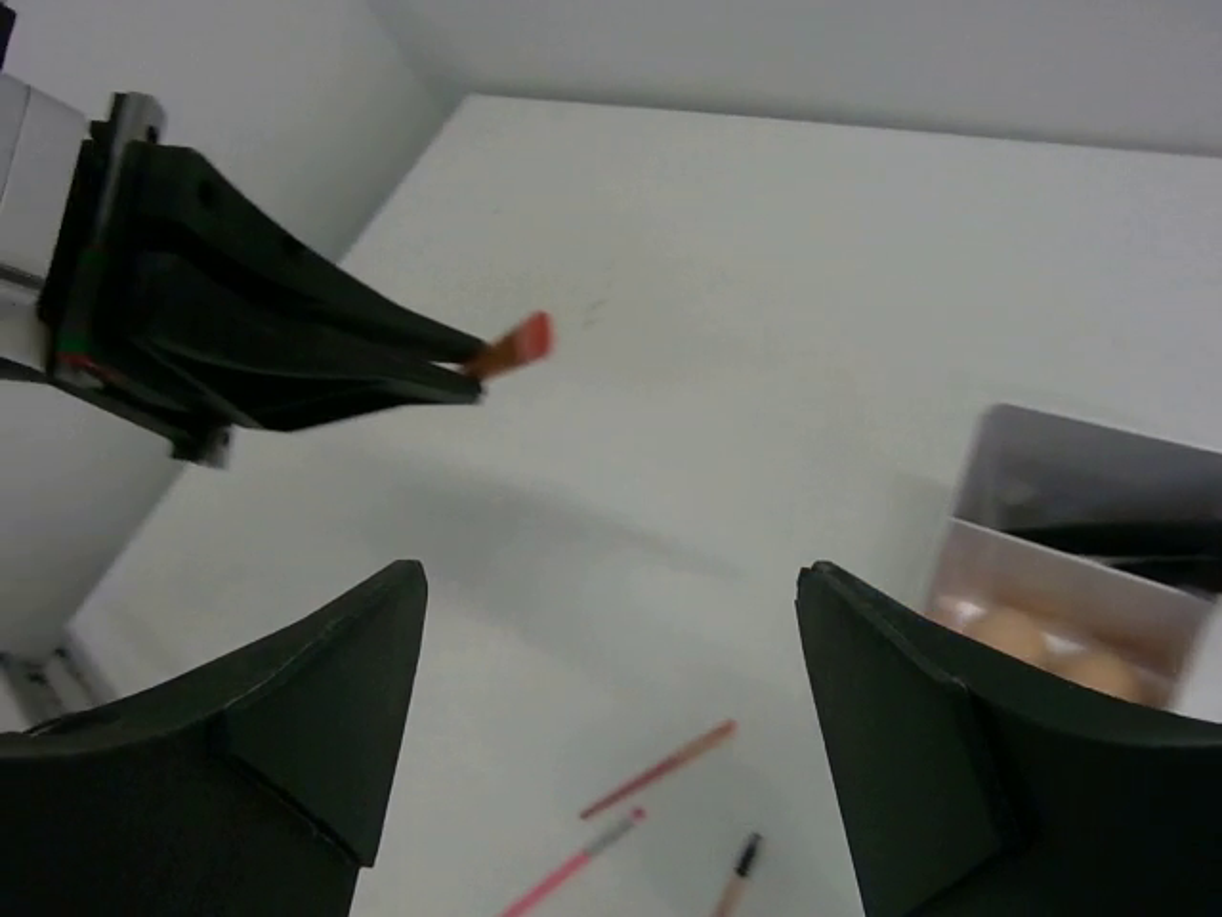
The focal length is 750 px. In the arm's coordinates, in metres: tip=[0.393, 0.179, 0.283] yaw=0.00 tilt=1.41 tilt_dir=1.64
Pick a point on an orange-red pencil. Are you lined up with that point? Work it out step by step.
Orange-red pencil: pixel (718, 734)
Going straight down, the gripper lands at: (854, 782)
Gap right in the picture ≈ -0.070 m
Gap up in the picture ≈ 0.030 m
Picture right, in the arm's axes = (cos(yaw), sin(yaw)) = (cos(0.00), sin(0.00)) = (1.000, 0.000)
Picture up, in the arm's axes = (-sin(yaw), cos(yaw)) = (0.000, 1.000)
Move = gap right · picture right + gap up · picture up = -0.070 · (1.000, 0.000) + 0.030 · (0.000, 1.000) = (-0.070, 0.030) m
New position = tip + move = (0.393, 0.179) + (-0.070, 0.030) = (0.323, 0.209) m
Distance to move = √((-0.070)² + 0.030²) = 0.076 m
Lined up (within 0.02 m)? 0.076 ≥ 0.02, so no
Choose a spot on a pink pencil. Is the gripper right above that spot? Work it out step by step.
Pink pencil: pixel (579, 860)
Going straight down, the gripper lands at: (854, 782)
Gap right in the picture ≈ -0.157 m
Gap up in the picture ≈ -0.030 m
Picture right, in the arm's axes = (cos(yaw), sin(yaw)) = (cos(0.00), sin(0.00)) = (1.000, 0.000)
Picture up, in the arm's axes = (-sin(yaw), cos(yaw)) = (0.000, 1.000)
Move = gap right · picture right + gap up · picture up = -0.157 · (1.000, 0.000) + (-0.030) · (0.000, 1.000) = (-0.157, -0.030) m
New position = tip + move = (0.393, 0.179) + (-0.157, -0.030) = (0.236, 0.149) m
Distance to move = √((-0.157)² + (-0.030)²) = 0.160 m
Lined up (within 0.02 m)? 0.160 ≥ 0.02, so no
